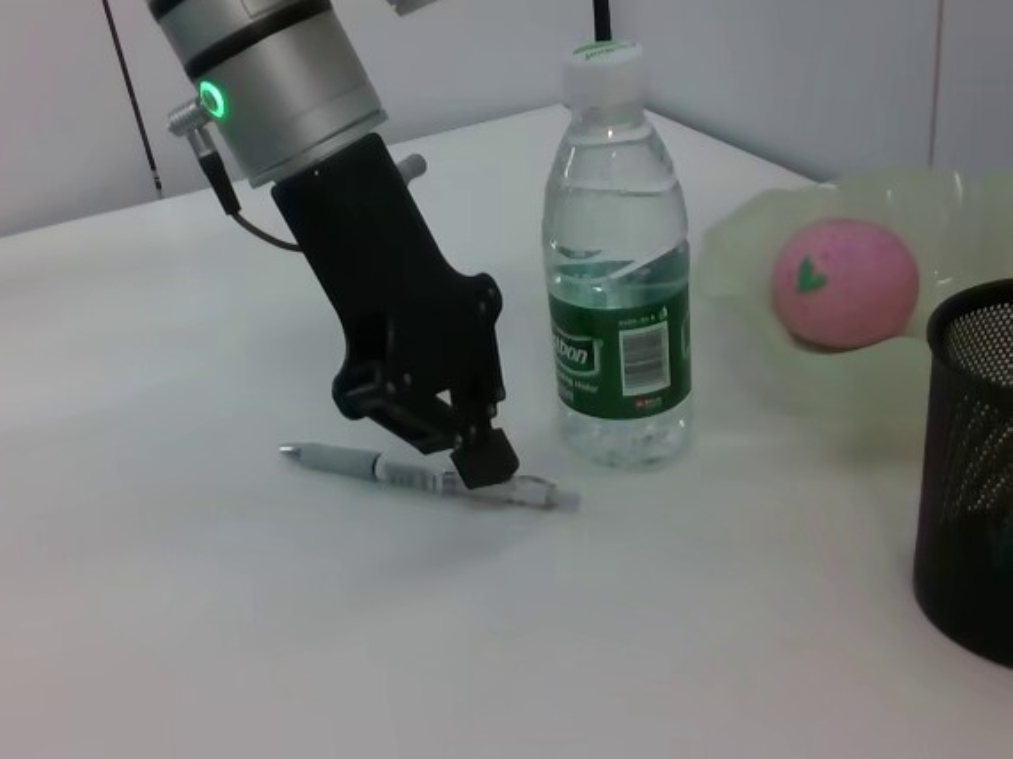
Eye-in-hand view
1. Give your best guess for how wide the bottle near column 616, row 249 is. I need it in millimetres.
57 mm.
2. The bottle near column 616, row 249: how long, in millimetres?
180 mm.
